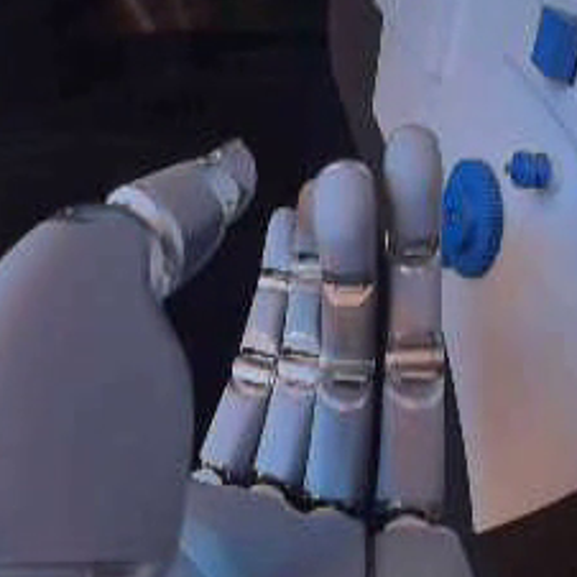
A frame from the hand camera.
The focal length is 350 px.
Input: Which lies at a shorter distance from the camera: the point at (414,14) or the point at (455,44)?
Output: Comparing how far the point at (414,14) and the point at (455,44) are from the camera, the nearer is the point at (455,44).
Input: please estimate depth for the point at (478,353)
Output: The estimated depth of the point at (478,353) from the camera is 222 mm.
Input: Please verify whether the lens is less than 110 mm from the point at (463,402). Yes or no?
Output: no
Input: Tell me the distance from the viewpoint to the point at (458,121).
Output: Looking through the camera, the point at (458,121) is about 234 mm away.
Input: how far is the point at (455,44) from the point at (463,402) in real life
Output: The estimated distance from the point at (455,44) to the point at (463,402) is 197 mm.
